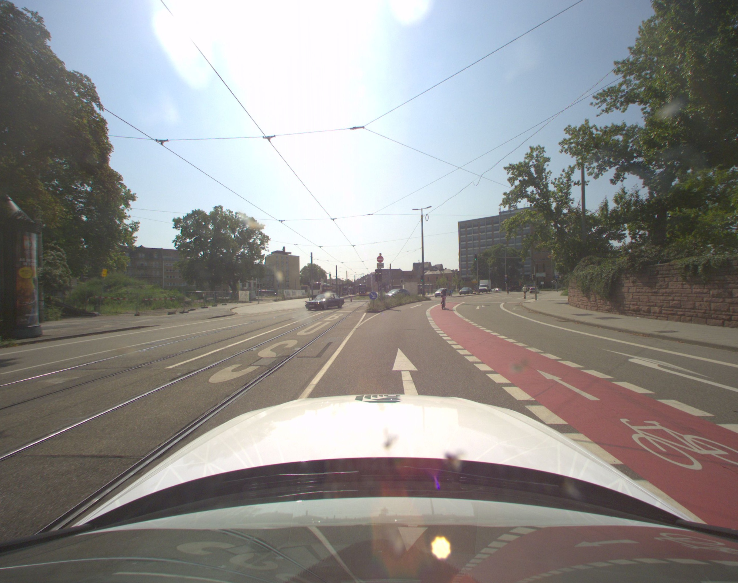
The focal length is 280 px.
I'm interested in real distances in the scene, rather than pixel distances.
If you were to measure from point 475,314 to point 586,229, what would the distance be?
16198 mm

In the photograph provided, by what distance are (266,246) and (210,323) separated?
6119cm

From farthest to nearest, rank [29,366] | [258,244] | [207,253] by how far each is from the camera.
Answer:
1. [258,244]
2. [207,253]
3. [29,366]

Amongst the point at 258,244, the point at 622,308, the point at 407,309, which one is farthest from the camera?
the point at 258,244

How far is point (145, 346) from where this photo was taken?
26.3ft

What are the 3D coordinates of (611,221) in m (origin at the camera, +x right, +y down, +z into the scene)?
(20.70, -5.93, 24.07)

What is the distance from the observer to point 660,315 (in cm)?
1195

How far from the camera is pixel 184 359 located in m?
6.04

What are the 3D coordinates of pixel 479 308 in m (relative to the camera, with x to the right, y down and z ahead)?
(8.53, 1.46, 22.44)

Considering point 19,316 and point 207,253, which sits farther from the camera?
point 207,253

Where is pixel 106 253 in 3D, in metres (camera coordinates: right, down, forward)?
(-26.05, -3.47, 26.88)

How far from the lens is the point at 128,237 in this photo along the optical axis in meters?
28.4

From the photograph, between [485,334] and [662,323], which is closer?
[485,334]

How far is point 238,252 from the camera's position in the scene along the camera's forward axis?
57.8m

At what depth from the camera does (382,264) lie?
933 inches

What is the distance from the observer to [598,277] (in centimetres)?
1582

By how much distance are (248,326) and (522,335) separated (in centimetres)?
1076

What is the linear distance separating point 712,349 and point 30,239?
72.3ft

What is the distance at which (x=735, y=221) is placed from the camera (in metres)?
9.77

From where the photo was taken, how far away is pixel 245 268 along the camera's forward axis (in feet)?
197

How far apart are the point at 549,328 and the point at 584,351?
15.9ft

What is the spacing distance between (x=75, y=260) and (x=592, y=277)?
43.4 metres

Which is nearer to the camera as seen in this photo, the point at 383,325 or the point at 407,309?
the point at 383,325
